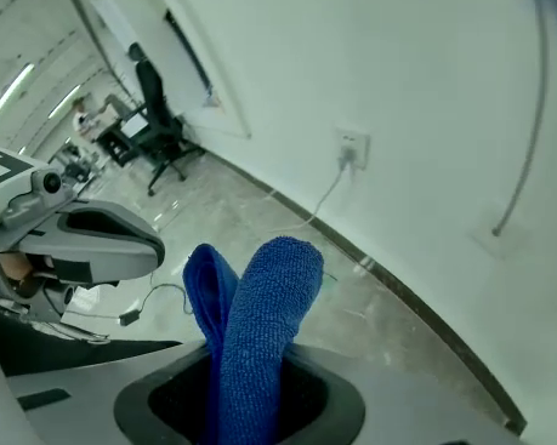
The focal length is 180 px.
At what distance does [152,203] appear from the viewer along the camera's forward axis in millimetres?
1419

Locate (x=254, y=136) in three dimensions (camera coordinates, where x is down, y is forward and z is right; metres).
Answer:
(-0.374, 0.772, -0.095)

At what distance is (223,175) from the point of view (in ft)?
4.26

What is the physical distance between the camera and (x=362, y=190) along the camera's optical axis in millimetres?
479

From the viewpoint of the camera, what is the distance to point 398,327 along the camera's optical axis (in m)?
0.48

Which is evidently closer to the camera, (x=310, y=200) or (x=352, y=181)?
(x=352, y=181)

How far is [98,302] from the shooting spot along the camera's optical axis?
2.778 feet

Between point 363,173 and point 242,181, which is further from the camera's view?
point 242,181

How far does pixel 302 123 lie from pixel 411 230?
39.5 centimetres

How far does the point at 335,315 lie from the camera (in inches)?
21.88

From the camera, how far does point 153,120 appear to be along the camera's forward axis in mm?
1237

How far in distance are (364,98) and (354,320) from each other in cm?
59.0

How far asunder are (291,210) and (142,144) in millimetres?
1386

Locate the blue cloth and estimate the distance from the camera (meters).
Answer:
(262, 334), 0.068 meters

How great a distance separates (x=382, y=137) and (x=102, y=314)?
5.297ft

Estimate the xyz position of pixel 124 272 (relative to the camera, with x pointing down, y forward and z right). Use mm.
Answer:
(29, 88, -97)

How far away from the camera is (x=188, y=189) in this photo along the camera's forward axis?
4.389ft
